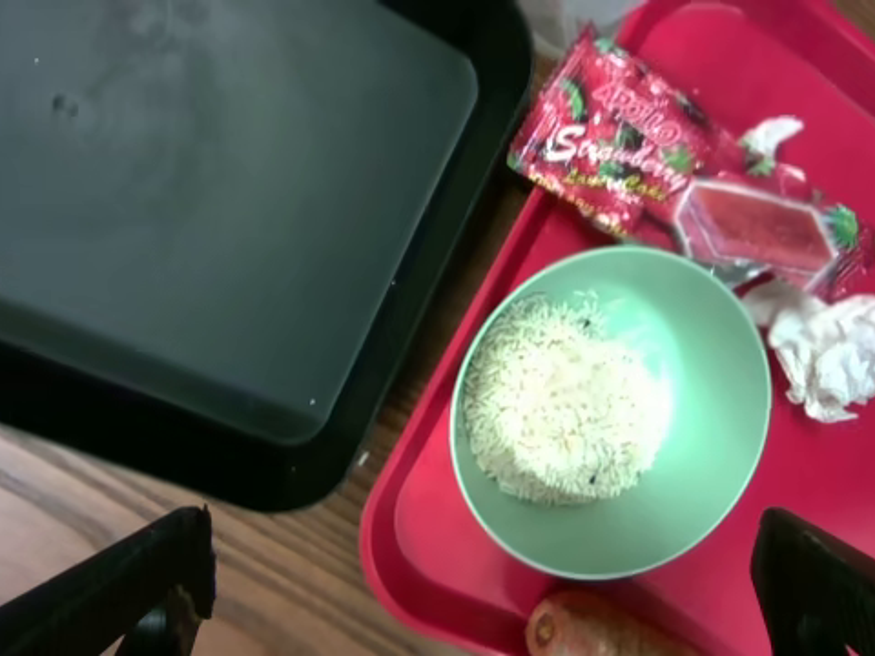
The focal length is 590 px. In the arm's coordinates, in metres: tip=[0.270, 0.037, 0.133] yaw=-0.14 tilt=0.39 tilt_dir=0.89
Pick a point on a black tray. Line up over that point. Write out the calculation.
Black tray: at (192, 430)
Where the gripper would land: (411, 369)
Error right in the image ≈ -0.080 m
Error up in the image ≈ -0.019 m
Image right, in the arm's axes = (cos(yaw), sin(yaw)) = (cos(-0.14), sin(-0.14)) = (0.990, -0.140)
Image up, in the arm's axes = (-sin(yaw), cos(yaw)) = (0.140, 0.990)
Move = error right × image right + error up × image up = -0.080 × (0.990, -0.140) + (-0.019) × (0.140, 0.990) = (-0.082, -0.008) m
New position = tip + move = (0.270, 0.037) + (-0.082, -0.008) = (0.188, 0.029) m
Distance to move = √((-0.082)² + (-0.008)²) = 0.082 m
Lined up before the move (within 0.02 m)? 0.082 ≥ 0.02, so no
